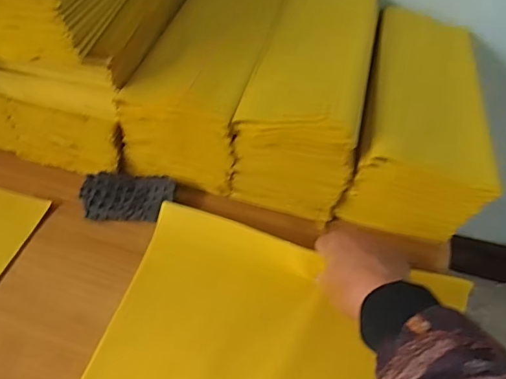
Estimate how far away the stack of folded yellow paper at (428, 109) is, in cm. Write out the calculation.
Endpoints: (459, 26), (407, 236)
Physical size ≈ 27.0 cm
Size in pixels = sqrt((459 - 407)^2 + (236 - 26)^2) = 216 px
Focal length ≈ 460 px
Depth = focal length * physical size / size in pixels = 460 * 27.0 / 216 = 57.5 cm
